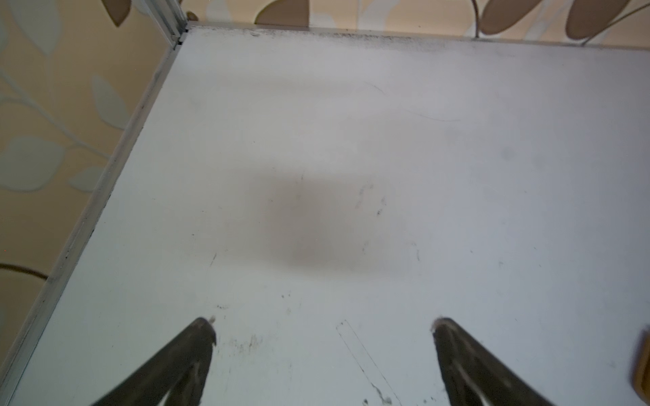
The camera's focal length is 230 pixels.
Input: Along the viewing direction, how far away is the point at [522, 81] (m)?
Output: 0.311 metres.
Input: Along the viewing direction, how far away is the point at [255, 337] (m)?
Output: 0.211 metres.
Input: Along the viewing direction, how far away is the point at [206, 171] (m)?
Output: 0.275 metres.
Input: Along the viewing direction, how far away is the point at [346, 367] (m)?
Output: 0.201 metres.
